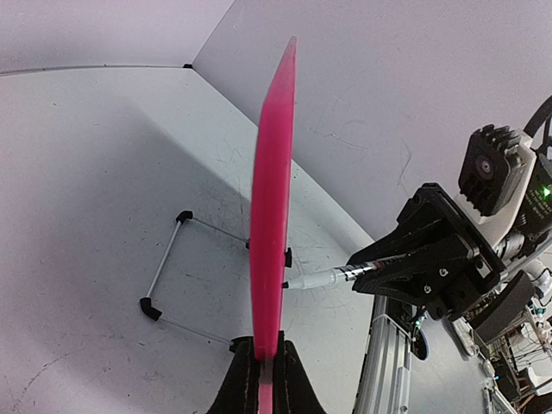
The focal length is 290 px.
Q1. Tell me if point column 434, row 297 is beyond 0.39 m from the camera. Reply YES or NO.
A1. NO

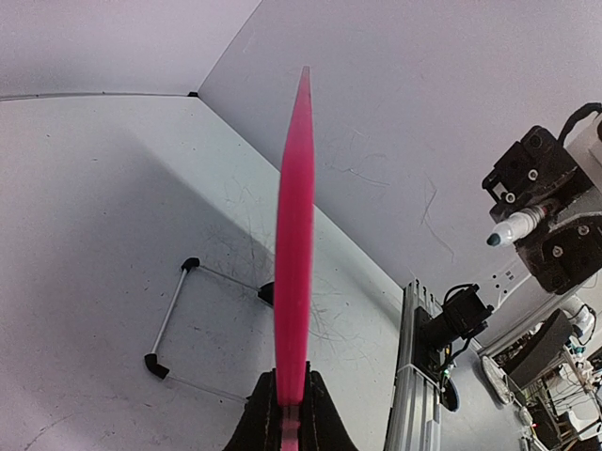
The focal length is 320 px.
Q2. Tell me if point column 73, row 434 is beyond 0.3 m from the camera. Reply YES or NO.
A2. NO

